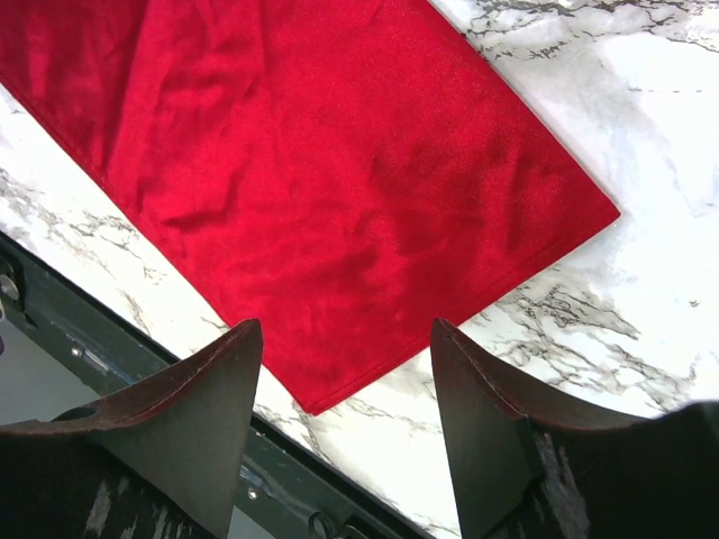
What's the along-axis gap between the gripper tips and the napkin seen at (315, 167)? Roughly 105 mm.
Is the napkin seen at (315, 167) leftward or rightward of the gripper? Left.
